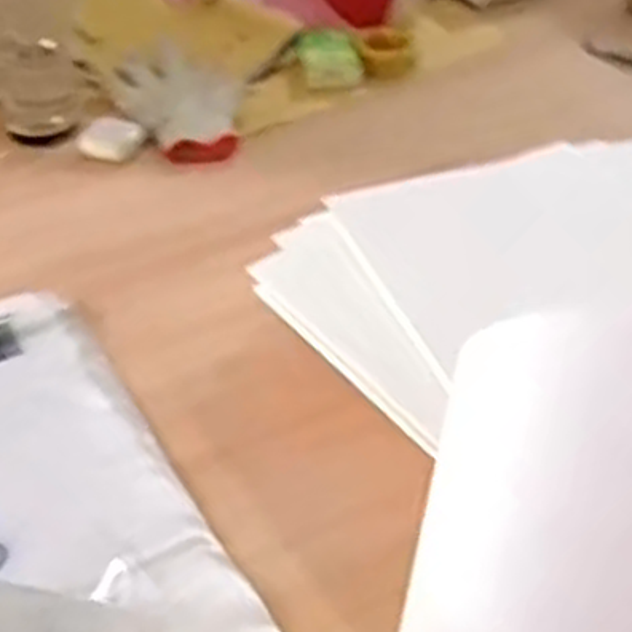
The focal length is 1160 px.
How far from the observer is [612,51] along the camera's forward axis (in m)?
1.260

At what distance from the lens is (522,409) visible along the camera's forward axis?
530mm

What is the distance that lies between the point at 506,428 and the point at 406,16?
914 mm

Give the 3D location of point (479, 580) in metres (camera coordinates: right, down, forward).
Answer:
(0.068, 0.110, 0.490)

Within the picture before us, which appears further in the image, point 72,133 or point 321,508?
point 72,133

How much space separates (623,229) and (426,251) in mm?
129

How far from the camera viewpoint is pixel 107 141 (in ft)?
3.544

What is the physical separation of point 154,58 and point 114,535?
638 millimetres

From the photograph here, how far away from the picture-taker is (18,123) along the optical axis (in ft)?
3.595

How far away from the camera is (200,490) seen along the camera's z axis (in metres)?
0.760

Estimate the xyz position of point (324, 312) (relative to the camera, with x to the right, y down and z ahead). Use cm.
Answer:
(0.6, -0.3, 80.0)

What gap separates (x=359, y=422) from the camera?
771 mm

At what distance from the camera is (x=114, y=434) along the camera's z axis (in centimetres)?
76.7

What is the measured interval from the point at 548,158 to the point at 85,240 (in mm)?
397

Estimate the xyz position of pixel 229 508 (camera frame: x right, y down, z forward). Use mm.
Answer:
(-56, 124, 748)

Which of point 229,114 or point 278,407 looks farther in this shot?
point 229,114

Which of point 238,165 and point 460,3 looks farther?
point 460,3

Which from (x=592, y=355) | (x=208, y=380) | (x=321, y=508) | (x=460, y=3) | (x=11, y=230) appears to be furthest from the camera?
(x=460, y=3)

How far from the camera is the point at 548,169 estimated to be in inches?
34.26

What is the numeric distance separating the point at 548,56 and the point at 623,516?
0.839 metres

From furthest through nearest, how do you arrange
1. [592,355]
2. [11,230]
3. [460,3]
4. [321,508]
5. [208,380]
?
[460,3] > [11,230] > [208,380] > [321,508] > [592,355]

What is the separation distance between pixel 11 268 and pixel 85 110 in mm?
212

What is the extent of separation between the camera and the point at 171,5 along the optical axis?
1268 millimetres
